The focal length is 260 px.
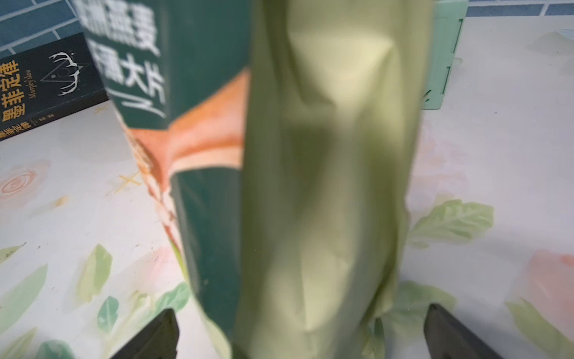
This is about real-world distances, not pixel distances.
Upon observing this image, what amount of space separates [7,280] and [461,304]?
318mm

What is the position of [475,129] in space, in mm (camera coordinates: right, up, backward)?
(172, 42, -225)

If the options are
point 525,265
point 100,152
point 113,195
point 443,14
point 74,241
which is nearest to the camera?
point 525,265

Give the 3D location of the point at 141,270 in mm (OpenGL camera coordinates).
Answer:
(-104, -61, -190)

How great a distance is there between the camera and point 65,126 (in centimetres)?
35.9

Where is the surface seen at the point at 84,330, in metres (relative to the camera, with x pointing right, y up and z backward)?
(-0.128, -0.088, -0.168)

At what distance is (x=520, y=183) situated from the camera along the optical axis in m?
0.182

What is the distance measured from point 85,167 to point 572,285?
1.352ft

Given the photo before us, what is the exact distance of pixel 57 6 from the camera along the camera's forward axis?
1.960 ft

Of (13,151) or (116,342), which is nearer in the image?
(116,342)

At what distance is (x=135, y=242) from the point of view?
0.679 ft

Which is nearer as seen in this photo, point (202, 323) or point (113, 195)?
point (202, 323)

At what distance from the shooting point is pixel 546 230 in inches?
6.18

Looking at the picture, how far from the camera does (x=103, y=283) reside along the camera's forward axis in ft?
0.617

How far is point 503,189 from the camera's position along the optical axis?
0.181 metres

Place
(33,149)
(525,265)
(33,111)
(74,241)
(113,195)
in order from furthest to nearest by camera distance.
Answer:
(33,111) > (33,149) > (113,195) > (74,241) > (525,265)

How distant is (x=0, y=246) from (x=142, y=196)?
122 mm

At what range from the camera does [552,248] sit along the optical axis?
149 mm

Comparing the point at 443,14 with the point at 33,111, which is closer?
the point at 443,14

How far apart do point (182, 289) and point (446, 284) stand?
0.164 metres

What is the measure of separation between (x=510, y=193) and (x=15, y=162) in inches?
20.11

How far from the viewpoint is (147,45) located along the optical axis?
1.92 inches

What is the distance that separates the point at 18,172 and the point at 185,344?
310mm
